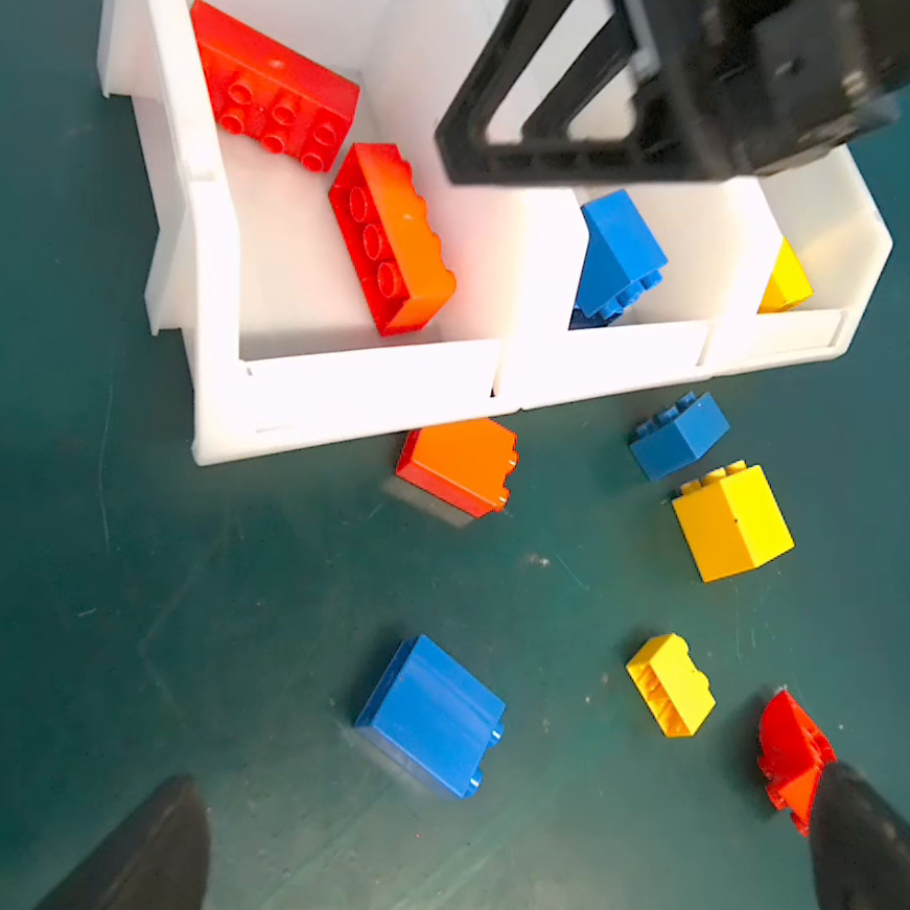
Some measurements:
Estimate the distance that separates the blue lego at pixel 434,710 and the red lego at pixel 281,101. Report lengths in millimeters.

204 millimeters

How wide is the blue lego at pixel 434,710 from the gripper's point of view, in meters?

0.041 meters

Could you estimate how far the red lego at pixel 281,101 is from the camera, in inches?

10.1 inches

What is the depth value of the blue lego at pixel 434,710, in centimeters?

22.1 centimeters

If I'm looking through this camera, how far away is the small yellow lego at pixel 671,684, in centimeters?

27.3 centimeters

